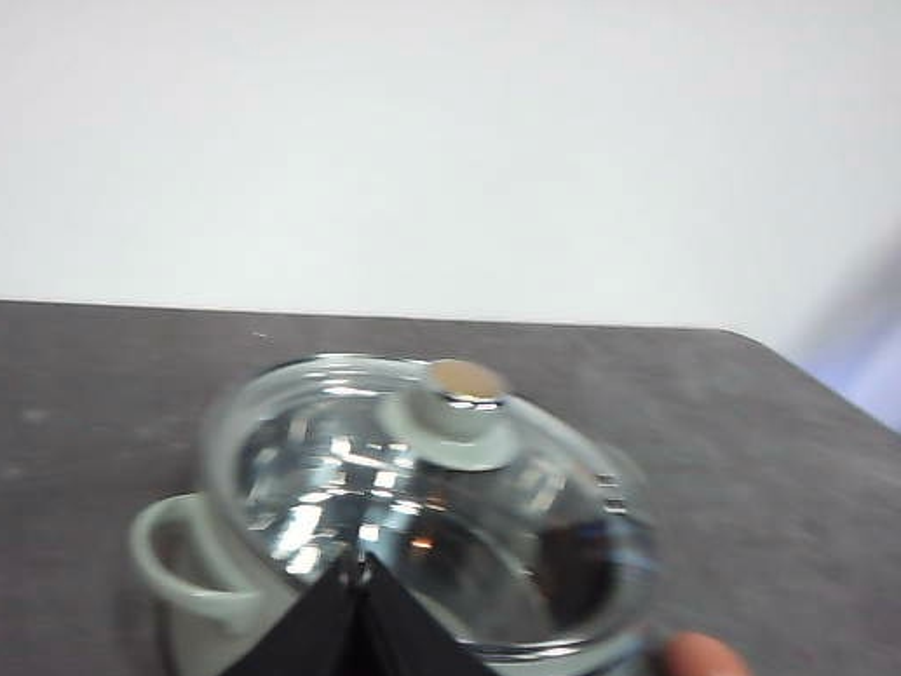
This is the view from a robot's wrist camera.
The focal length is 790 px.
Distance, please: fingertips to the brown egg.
I'd put it at 43.1 centimeters.
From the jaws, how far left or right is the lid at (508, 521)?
Just about 9.5 centimeters to the right.
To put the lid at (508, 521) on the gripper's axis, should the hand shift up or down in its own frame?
Move down.
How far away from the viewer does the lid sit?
Somewhere near 49.8 centimeters.
